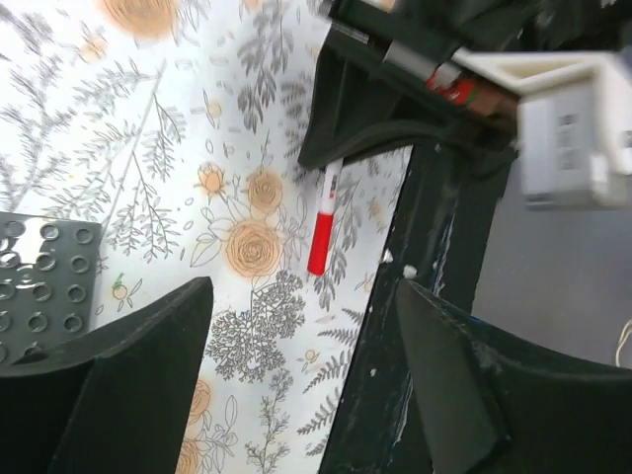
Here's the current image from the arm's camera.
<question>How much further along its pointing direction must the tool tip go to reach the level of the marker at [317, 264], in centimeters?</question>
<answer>7.0cm</answer>
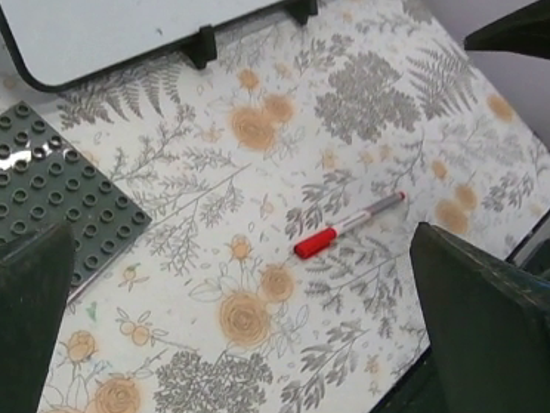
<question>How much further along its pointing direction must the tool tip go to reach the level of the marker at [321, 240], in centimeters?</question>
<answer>17.6cm</answer>
